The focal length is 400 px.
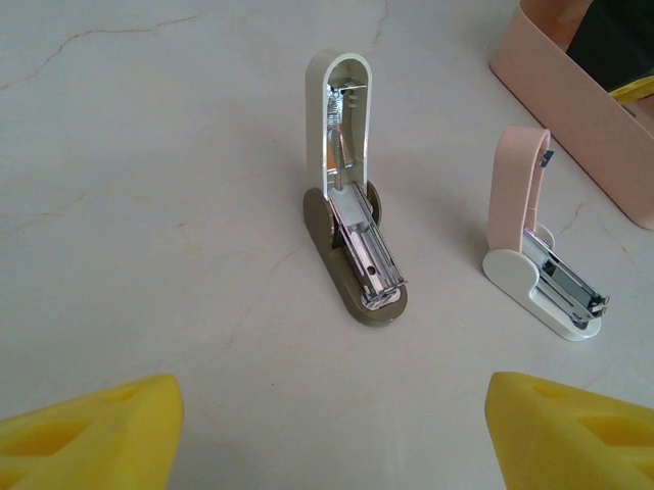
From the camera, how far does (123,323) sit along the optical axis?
14.9 centimetres

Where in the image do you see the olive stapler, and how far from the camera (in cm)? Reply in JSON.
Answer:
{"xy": [358, 265], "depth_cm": 16.8}

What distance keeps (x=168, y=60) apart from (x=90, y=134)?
0.065 metres

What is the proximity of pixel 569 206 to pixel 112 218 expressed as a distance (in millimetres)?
252

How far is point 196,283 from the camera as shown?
0.163 meters

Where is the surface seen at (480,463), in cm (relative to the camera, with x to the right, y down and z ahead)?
(6.0, 8.7, 15.7)

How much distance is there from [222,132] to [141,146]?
0.129 ft

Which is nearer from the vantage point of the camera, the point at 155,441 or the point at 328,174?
the point at 155,441

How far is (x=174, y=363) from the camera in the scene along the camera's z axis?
146mm

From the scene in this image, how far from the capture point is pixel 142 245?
0.165 meters

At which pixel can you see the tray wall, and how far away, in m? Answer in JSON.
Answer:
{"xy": [572, 92], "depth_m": 0.250}

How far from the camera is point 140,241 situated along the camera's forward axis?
0.543ft

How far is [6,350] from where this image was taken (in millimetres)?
135

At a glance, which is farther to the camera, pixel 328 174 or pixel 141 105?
pixel 141 105

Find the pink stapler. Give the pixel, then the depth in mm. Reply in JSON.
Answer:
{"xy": [535, 275], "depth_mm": 183}

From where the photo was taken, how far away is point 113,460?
0.068 meters

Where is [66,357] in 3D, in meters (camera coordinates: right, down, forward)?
(-0.091, 0.040, 0.138)

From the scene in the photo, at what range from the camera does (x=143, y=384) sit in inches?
3.33

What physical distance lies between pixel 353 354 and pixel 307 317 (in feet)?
0.079

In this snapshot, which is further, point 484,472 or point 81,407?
point 484,472
